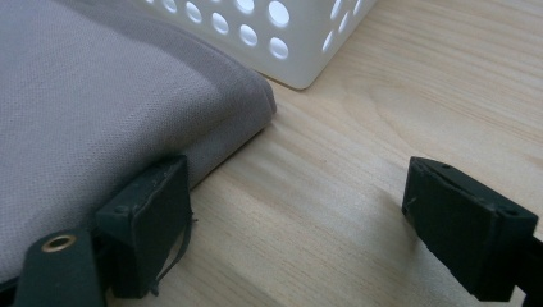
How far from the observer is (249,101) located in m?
0.100

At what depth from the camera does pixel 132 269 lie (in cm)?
5.7

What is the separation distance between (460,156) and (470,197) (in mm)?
60

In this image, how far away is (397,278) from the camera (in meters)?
0.092

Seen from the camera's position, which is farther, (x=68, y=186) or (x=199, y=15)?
(x=199, y=15)

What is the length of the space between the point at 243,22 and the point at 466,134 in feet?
0.347

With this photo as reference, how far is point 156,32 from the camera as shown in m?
0.094

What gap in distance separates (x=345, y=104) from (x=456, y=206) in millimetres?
70

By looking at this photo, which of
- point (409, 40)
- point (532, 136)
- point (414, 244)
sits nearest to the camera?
point (414, 244)

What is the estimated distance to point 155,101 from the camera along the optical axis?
0.083 m

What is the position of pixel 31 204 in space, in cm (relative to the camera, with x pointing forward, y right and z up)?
(6.5, -5.6, -1.2)

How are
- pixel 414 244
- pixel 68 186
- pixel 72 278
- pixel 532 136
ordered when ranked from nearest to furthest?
pixel 72 278 → pixel 68 186 → pixel 414 244 → pixel 532 136

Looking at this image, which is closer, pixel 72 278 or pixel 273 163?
pixel 72 278

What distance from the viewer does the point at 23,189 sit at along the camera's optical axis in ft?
0.220

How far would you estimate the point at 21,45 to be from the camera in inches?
3.86

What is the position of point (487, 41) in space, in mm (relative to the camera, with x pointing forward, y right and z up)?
(148, 116, 60)

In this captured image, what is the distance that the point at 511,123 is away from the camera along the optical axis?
0.122 meters

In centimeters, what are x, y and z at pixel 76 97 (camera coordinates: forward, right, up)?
(8.4, -5.9, 1.7)

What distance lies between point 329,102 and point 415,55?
0.057 m

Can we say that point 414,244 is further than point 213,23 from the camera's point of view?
No

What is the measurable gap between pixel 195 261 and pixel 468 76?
0.490 ft

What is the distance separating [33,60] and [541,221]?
0.616ft

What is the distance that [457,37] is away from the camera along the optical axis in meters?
0.150
